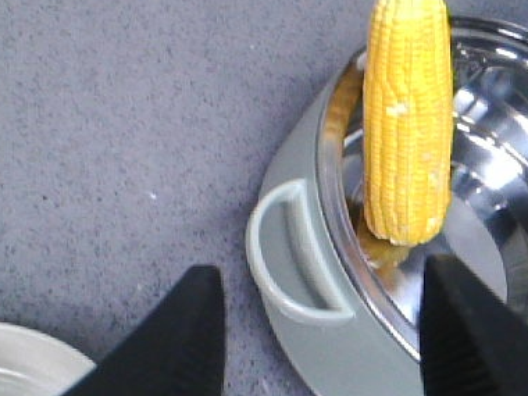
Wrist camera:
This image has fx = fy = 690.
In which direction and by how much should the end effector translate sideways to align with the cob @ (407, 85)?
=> Right: 1.8 inches.
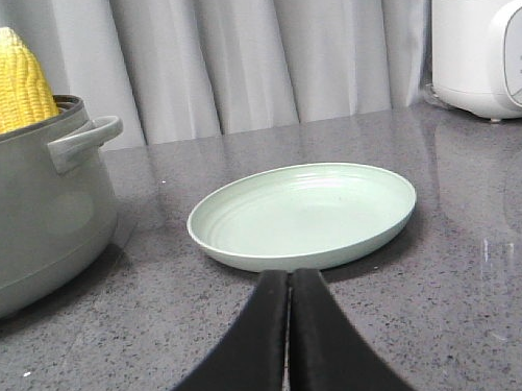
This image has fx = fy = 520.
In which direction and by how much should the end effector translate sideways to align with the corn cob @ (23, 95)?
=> Left: 8.9 inches.
